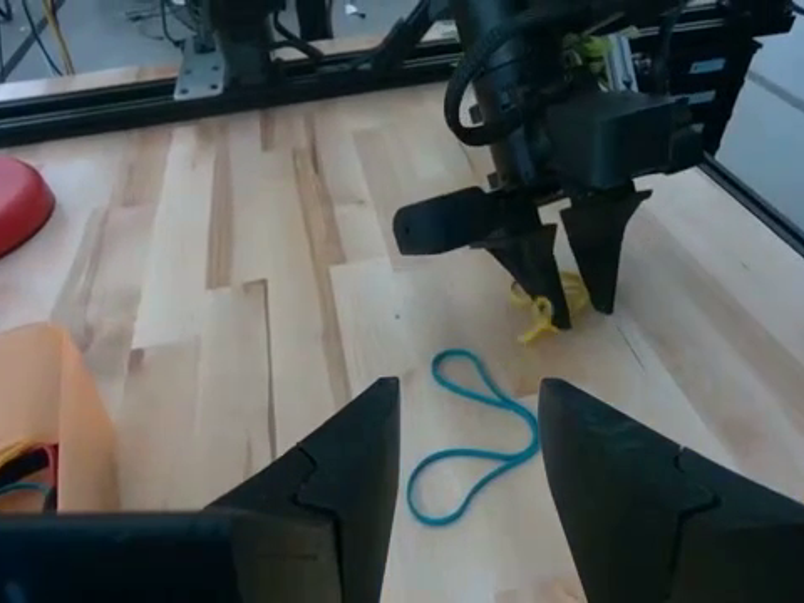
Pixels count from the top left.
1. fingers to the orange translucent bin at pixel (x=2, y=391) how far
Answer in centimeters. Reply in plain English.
Distance from the fingertips to the orange translucent bin: 27.3 centimetres.
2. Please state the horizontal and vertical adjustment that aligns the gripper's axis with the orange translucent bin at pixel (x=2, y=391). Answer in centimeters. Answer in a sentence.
Move 22.1 centimetres left and 7.7 centimetres down.
